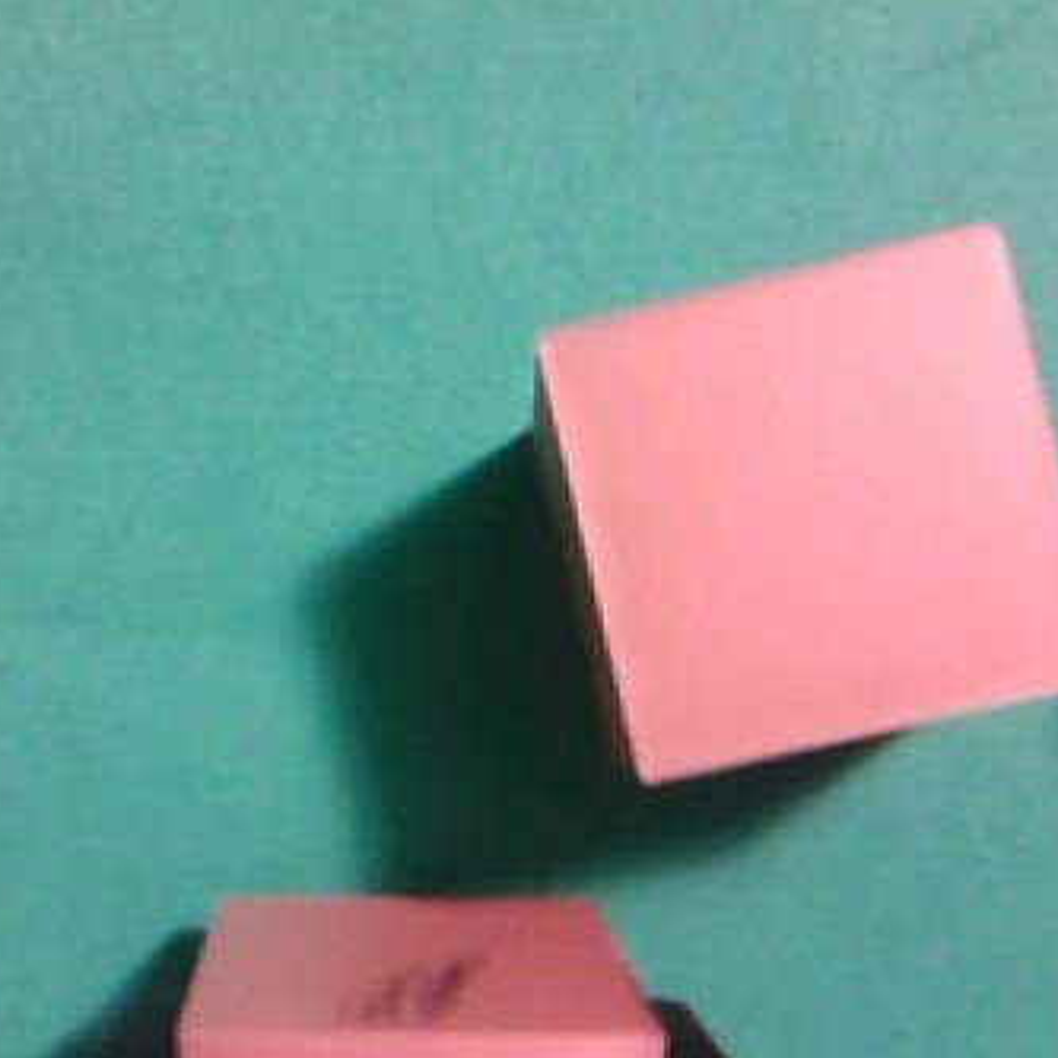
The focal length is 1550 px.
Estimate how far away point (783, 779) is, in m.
0.131
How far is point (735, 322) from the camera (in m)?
0.103
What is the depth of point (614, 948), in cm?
11.4
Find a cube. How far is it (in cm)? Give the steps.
Position in the image: (811, 497)
Edge pixels: (578, 568), (1056, 449)
Size in the image = sqrt((1056 - 578)^2 + (568 - 449)^2) = 493 px
Actual size: about 3.1 cm
Depth = focal length * actual size / size in the image = 1550 * 3.1 / 493 = 9.7 cm
